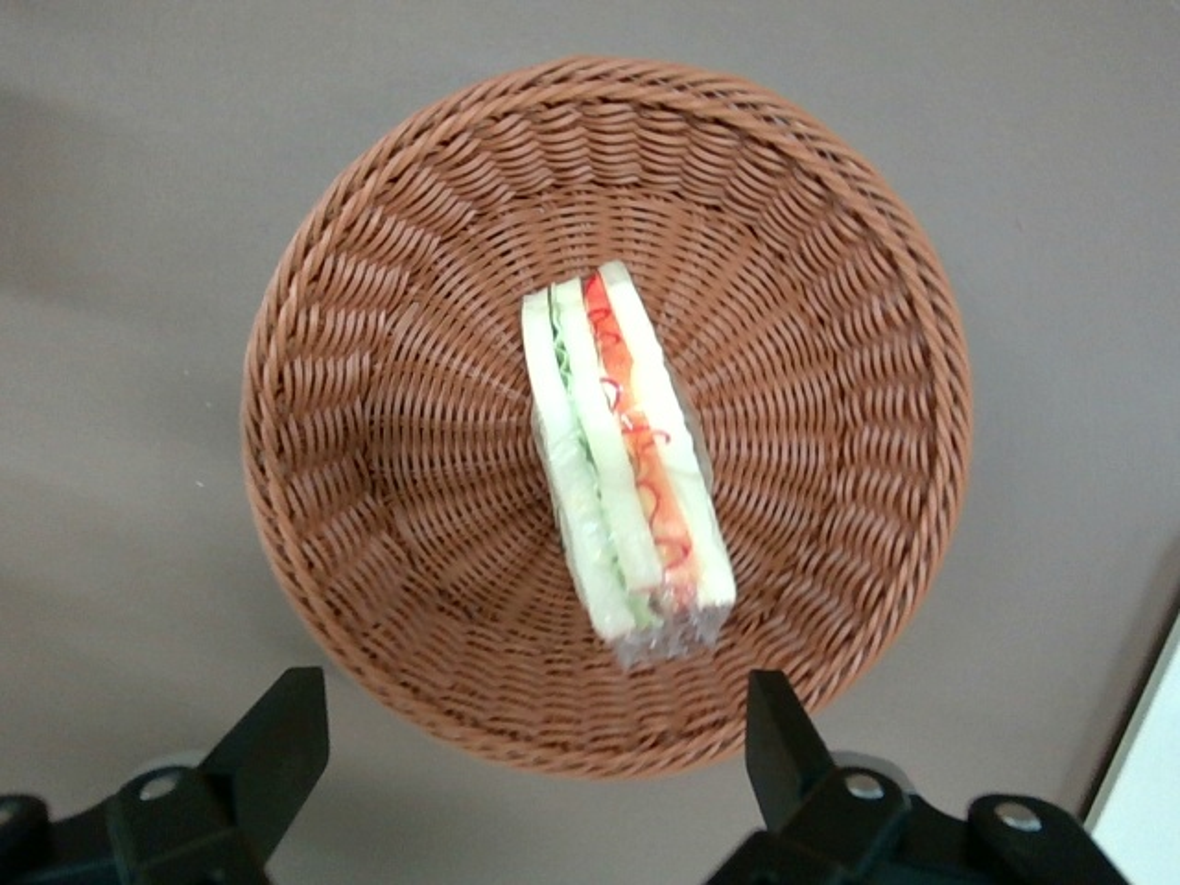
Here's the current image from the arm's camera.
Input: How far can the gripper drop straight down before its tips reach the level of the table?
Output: 18.4 centimetres
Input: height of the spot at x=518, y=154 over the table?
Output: 3.3 centimetres
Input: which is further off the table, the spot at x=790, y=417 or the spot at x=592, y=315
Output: the spot at x=592, y=315
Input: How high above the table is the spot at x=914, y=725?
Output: 0.0 centimetres
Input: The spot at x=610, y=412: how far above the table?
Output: 8.2 centimetres
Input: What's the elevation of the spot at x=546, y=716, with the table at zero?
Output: 4.0 centimetres
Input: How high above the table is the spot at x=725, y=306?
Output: 1.7 centimetres
